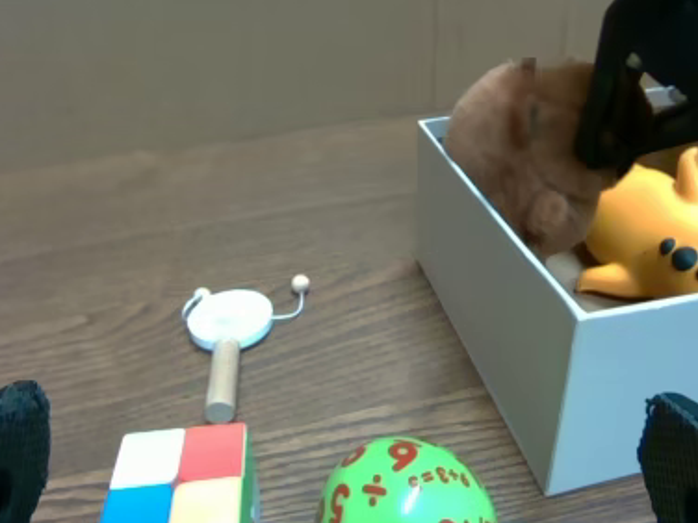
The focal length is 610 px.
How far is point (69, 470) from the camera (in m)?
0.28
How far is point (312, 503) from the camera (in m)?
0.27
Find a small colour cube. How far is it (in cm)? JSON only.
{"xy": [182, 483], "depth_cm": 22.1}
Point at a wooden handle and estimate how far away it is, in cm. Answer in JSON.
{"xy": [223, 371], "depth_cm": 31.5}
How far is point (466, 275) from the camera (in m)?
0.32
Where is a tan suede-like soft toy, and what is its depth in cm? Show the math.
Location: (517, 115)
Edge pixels: (487, 72), (596, 198)
Size in pixels = √((596 − 487)² + (198 − 72)²) = 167 px
Real size ≈ 8.5 cm
Depth = focal length × real size / size in pixels = 610 × 8.5 / 167 = 31.0 cm
